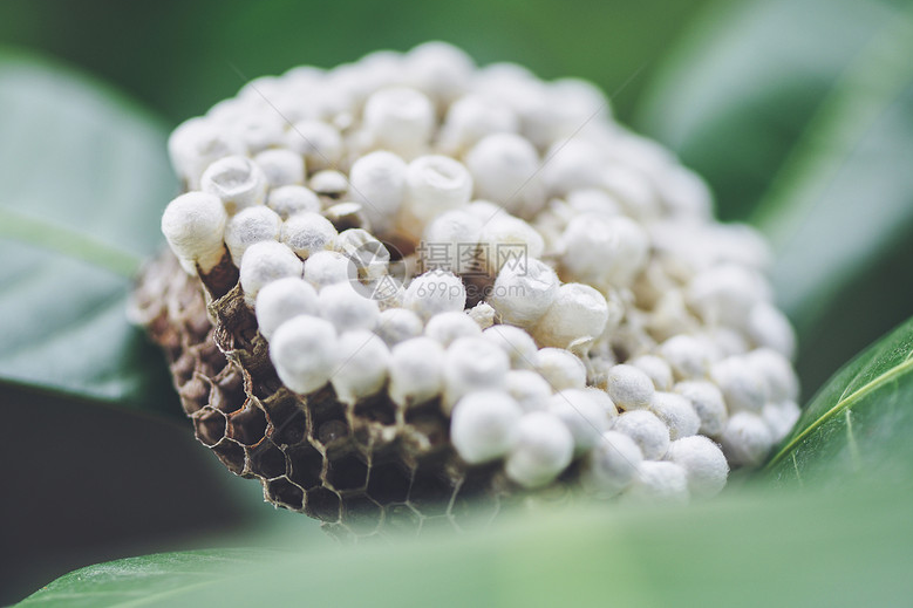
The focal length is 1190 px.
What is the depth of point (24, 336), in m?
0.105
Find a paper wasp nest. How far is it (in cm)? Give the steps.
Pixel: (456, 296)
Endpoints: (165, 231), (789, 367)
Size in pixels = sqrt((789 - 165)^2 + (367 - 231)^2) = 639 px
True size ≈ 4.8 cm
Depth = focal length * true size / size in pixels = 1190 * 4.8 / 639 = 8.9 cm
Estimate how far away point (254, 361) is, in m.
0.086
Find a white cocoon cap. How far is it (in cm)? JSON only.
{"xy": [506, 172], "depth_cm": 9.7}
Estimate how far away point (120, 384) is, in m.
0.100
